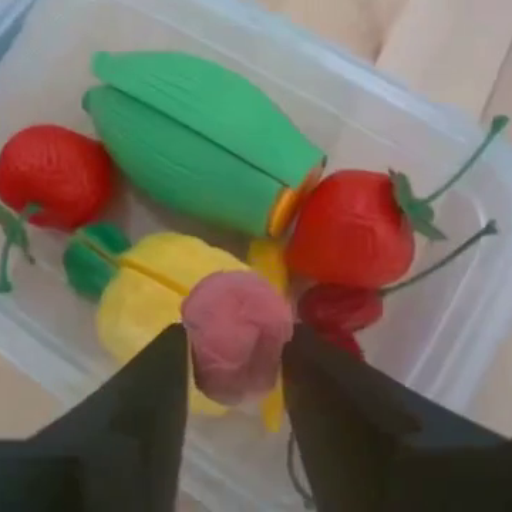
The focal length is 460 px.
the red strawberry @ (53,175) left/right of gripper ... Left
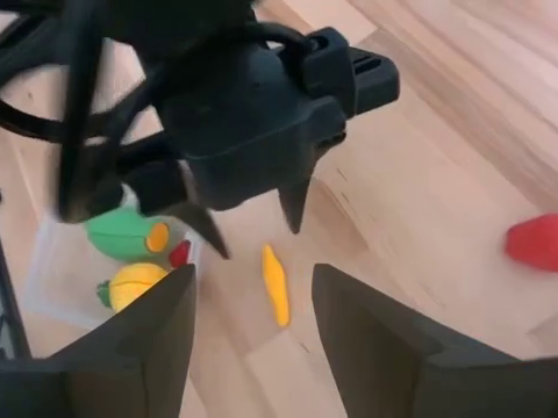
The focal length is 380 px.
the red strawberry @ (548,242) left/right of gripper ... Right
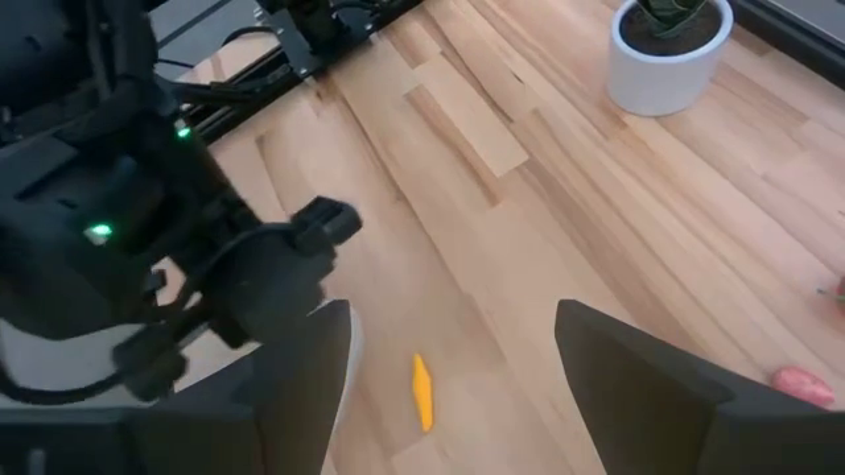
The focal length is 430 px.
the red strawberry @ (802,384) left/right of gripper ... Right
